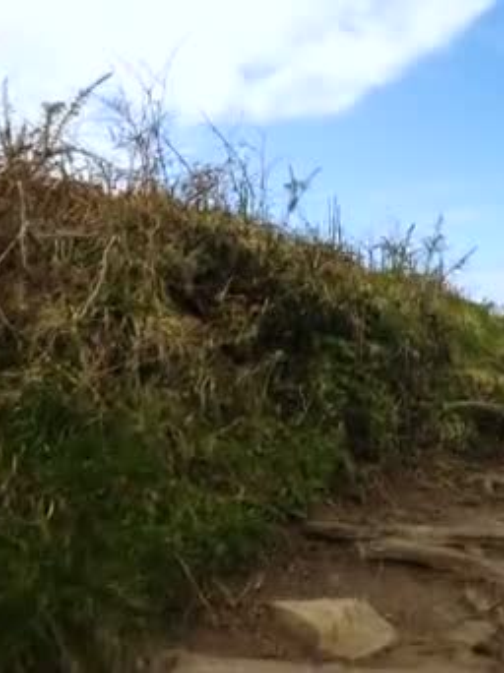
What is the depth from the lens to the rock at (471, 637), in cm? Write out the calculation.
Edges: (446, 635), (495, 635)
Physical size across the line of sight ≈ 17.1 cm
Apparent size = 495 - 446 = 49 px
Focal length ≈ 1330 px
Depth = focal length * physical size / apparent size = 1330 * 17.1 / 49 = 464.1 cm
